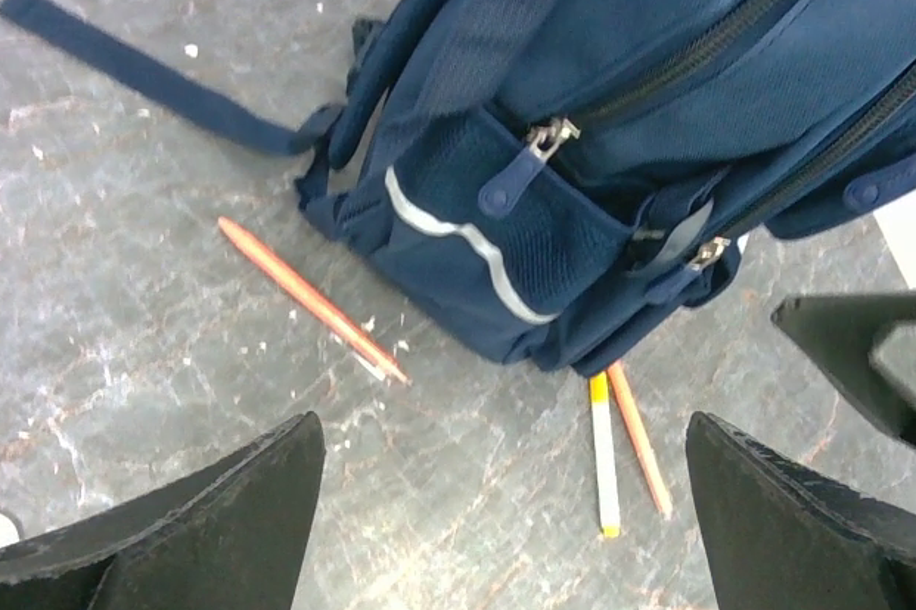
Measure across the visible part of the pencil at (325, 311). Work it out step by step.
True span ≈ 14.6 cm
Edges: (219, 218), (406, 382)
Apparent span = √((406 - 219)² + (382 - 218)²) = 249 px
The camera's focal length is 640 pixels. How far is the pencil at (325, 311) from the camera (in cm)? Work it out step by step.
Distance from the camera = focal length · true span / apparent span = 640 · 14.6 / 249 = 37.5 cm
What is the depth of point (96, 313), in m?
0.334
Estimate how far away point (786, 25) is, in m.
0.163
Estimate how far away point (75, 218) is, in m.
0.340
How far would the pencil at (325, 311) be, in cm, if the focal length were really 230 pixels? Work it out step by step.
Distance from the camera = focal length · true span / apparent span = 230 · 14.6 / 249 = 13.5 cm
